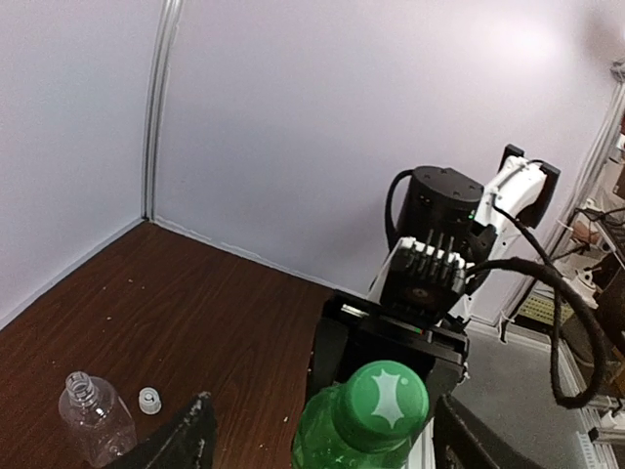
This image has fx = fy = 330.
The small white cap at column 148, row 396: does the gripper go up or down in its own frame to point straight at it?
down
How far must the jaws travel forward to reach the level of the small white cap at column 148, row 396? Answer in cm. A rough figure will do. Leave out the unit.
20
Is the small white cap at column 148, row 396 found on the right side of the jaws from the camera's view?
nope
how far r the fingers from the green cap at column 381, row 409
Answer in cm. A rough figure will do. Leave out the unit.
2
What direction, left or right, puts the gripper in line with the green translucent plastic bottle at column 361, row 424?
right
